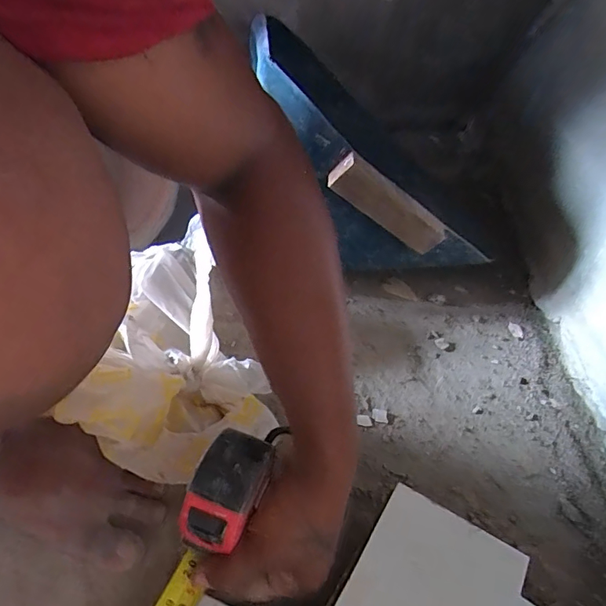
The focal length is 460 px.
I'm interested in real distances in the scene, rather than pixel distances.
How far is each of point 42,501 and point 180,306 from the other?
0.221m

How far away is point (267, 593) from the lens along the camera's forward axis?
0.303 metres

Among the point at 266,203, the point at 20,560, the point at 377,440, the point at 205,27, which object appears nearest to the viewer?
the point at 205,27

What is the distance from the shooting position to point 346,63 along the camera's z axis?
0.768m

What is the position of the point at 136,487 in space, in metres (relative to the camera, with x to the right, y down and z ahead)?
(-0.142, 0.157, 0.395)

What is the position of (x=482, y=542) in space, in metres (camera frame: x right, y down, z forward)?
(0.125, 0.166, 0.323)

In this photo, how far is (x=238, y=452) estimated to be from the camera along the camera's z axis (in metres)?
0.299

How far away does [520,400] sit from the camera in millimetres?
501

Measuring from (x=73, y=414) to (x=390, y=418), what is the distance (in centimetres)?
29.6

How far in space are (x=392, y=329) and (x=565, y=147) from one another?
1.003 ft

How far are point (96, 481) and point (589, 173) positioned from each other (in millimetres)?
597

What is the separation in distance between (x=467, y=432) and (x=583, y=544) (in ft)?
0.421

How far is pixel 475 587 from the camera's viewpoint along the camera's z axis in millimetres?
307

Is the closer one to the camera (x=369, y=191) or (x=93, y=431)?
(x=93, y=431)

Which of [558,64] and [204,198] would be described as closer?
[204,198]

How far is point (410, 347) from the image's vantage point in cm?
55.6

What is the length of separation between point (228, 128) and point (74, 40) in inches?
3.69

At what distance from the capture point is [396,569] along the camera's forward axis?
31.2 centimetres

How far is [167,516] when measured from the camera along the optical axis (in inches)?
15.32

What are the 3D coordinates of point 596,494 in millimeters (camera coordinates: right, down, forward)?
(266, 174, 421)

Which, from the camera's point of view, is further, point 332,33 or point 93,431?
point 332,33

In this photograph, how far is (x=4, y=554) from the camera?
0.366 meters

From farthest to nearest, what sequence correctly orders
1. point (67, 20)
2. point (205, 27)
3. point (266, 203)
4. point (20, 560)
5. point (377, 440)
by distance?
point (377, 440), point (20, 560), point (266, 203), point (205, 27), point (67, 20)
